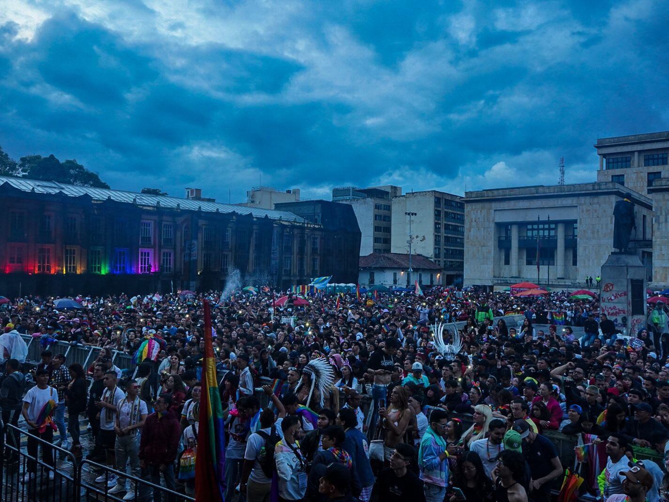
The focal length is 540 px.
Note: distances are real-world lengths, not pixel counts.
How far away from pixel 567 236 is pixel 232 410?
2722 inches

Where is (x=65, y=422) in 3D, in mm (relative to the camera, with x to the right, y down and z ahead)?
(-5881, 3741, 11831)

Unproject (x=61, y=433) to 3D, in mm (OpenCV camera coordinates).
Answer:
(-4884, 3269, 9674)

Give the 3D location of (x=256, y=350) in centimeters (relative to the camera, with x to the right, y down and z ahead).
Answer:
(-185, 235, 1283)

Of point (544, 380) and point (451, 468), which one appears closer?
point (451, 468)

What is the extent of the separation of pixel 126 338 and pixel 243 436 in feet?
34.3

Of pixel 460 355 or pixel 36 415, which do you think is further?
pixel 460 355

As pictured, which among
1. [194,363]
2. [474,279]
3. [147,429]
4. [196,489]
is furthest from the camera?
[474,279]

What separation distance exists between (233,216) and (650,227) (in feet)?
191

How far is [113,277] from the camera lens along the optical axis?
50784mm

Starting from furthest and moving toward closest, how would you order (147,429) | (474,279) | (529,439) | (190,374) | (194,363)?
(474,279) > (194,363) > (190,374) > (147,429) > (529,439)

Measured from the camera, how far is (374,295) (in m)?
44.3

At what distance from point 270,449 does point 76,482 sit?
229 centimetres

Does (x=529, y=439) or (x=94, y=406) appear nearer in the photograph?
(x=529, y=439)

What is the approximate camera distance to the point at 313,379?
780 centimetres

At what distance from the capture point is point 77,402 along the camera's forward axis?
9482mm

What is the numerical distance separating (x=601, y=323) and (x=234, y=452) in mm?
16441

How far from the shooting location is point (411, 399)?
6.90 meters

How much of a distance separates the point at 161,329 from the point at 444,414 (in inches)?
549

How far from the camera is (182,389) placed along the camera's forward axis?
907 cm

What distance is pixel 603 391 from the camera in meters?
9.25

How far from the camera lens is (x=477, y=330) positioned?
68.6ft

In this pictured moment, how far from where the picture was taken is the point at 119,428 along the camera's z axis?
27.0 feet
